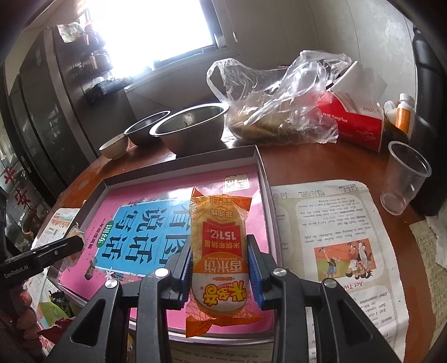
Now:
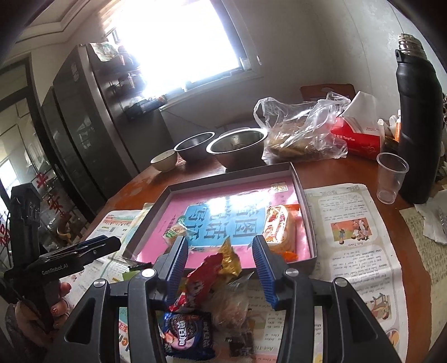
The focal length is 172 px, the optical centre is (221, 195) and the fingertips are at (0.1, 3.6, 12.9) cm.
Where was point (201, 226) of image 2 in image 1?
[125, 239]
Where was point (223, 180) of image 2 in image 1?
[167, 170]
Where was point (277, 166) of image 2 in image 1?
[237, 151]
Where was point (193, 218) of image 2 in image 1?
[120, 226]
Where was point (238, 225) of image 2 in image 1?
[168, 244]
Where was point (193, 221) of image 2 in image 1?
[119, 230]
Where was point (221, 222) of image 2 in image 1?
[149, 236]
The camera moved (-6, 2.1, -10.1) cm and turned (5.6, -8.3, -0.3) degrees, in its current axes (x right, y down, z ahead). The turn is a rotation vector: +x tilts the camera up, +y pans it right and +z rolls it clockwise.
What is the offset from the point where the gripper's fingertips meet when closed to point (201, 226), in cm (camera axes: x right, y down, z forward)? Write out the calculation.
Same point in image 1: (125, 239)
Lens distortion: too large to triangulate
Depth ≈ 30.5 cm
Right of the camera = (x − centre x) × depth / focal length = (201 − 221) × 30.5 / 172 = -3.5 cm
Down from the camera = (y − centre y) × depth / focal length = (226 − 195) × 30.5 / 172 = 5.5 cm
Offset = (right, down, depth) − fingertips = (-3.5, 5.5, 30.5) − (0.1, 3.6, 12.9) = (-3.6, 1.9, 17.6) cm
Between the fingers? no
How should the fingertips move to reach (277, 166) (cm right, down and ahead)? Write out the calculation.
Same point in image 1: (237, 151)
Lens distortion: too large to triangulate
Depth ≈ 34.0 cm
Right of the camera ≈ 11.6 cm
Down from the camera ≈ -6.0 cm
Offset = (right, down, depth) − fingertips = (11.6, -6.0, 34.0) − (0.1, 3.6, 12.9) = (11.5, -9.6, 21.1) cm
Between the fingers? no
